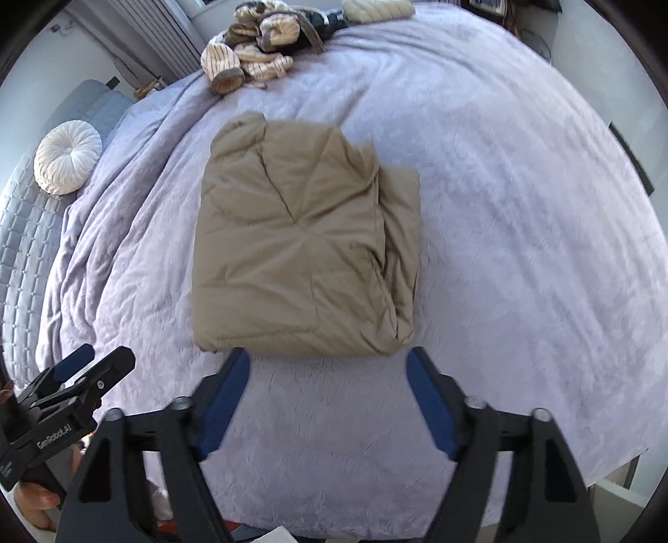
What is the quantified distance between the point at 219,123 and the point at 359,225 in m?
0.60

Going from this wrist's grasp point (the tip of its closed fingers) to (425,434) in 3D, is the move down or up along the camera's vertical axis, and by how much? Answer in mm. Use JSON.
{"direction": "down", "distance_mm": 134}

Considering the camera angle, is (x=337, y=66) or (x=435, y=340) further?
(x=337, y=66)

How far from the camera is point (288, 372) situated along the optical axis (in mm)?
313

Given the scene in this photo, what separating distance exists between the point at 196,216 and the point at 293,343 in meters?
0.39

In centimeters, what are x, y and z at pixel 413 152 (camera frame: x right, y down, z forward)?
(13.7, -21.2, 35.6)

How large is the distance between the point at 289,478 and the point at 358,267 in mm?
270

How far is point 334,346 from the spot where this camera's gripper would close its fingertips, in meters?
0.10

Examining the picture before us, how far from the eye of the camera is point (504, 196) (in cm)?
29.5

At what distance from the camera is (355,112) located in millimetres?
418

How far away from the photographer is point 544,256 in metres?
0.26

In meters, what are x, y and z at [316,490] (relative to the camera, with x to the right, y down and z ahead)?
(-0.015, 0.252, 0.239)

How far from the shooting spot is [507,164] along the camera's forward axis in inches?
12.03

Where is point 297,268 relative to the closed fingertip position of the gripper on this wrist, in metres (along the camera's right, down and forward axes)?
(-0.030, -0.051, 0.110)

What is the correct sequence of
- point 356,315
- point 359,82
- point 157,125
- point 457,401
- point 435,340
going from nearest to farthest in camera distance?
point 457,401
point 356,315
point 435,340
point 359,82
point 157,125

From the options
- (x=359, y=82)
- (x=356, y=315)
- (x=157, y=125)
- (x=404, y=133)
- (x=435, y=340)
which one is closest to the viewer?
(x=356, y=315)

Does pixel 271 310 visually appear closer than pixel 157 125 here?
Yes

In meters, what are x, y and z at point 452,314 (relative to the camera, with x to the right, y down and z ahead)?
(0.148, 0.036, 0.279)

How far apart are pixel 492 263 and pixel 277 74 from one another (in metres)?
0.70

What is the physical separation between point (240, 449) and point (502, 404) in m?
0.35

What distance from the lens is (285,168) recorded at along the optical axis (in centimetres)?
25.5

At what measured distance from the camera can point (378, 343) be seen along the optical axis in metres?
0.22

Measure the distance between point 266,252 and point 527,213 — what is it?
36.0 cm

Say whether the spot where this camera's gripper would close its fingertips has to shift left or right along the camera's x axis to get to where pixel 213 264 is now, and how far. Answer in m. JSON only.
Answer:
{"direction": "left", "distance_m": 0.130}

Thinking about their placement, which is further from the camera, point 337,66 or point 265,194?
point 337,66

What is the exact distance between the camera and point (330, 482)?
0.786ft

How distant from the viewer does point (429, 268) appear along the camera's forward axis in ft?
0.99
